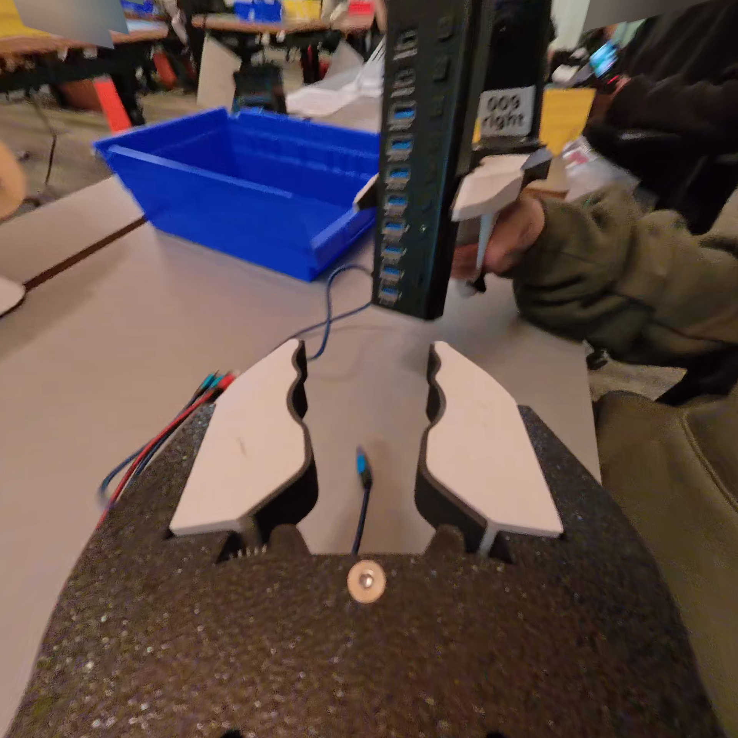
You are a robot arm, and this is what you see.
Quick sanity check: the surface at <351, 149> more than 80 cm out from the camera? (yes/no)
No.

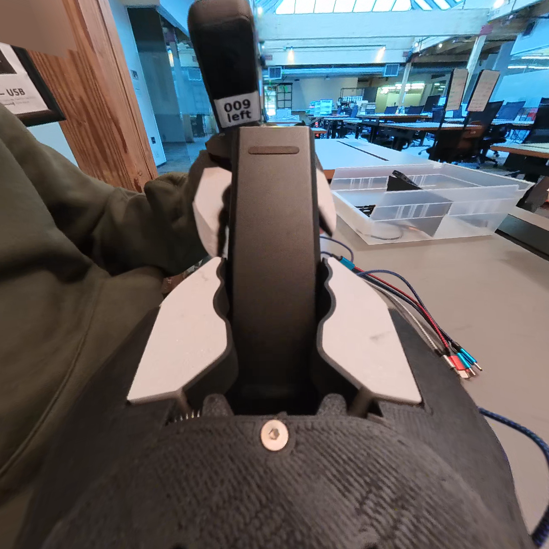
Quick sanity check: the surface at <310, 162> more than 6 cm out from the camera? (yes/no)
Yes.

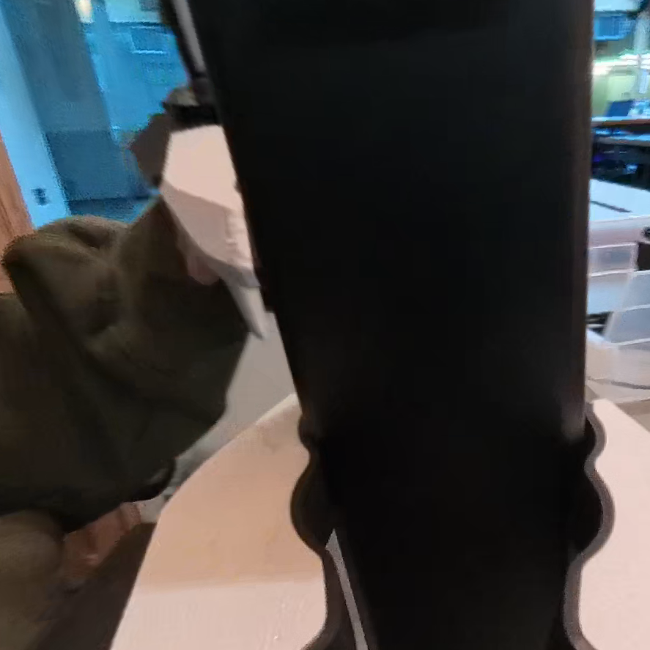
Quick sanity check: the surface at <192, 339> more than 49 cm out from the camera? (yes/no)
No.

